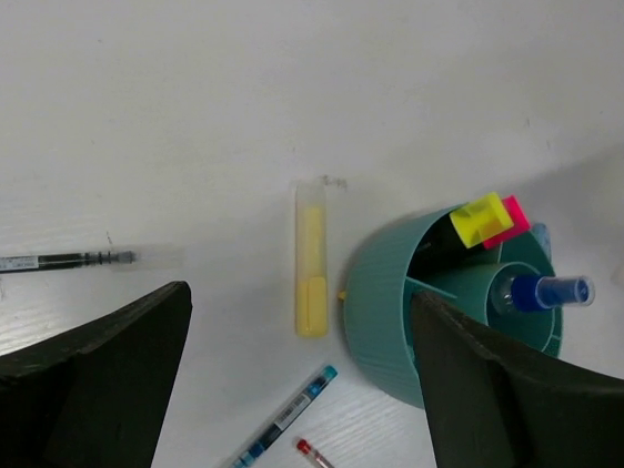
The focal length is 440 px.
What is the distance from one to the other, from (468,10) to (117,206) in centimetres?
40.8

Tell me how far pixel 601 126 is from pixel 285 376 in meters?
0.499

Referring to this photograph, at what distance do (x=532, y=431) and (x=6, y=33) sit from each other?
349 millimetres

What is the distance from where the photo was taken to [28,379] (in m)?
0.069

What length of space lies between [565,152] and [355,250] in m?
0.312

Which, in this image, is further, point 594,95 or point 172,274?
point 594,95

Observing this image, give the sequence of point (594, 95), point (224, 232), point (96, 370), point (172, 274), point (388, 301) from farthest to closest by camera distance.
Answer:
point (594, 95)
point (224, 232)
point (172, 274)
point (388, 301)
point (96, 370)

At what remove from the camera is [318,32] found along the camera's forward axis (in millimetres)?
380

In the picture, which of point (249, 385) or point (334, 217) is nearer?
point (249, 385)

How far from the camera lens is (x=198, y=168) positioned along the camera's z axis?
1.041 feet

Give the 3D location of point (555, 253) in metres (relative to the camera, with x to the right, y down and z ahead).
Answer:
(0.264, 0.021, 0.467)

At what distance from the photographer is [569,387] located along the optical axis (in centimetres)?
6.2

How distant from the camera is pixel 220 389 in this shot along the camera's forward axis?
29.9 cm

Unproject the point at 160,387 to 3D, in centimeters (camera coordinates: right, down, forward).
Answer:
(-4.4, 4.4, 12.4)

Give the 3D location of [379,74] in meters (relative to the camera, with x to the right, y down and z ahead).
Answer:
(0.061, -0.145, 0.402)

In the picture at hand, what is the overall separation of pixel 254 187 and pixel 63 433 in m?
0.266

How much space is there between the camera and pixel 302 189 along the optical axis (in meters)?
0.350

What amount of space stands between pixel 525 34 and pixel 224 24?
14.07 inches

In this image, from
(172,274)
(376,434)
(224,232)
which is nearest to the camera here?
(172,274)

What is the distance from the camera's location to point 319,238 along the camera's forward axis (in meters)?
0.337

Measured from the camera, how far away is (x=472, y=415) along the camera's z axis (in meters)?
0.088

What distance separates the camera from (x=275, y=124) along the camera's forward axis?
349mm
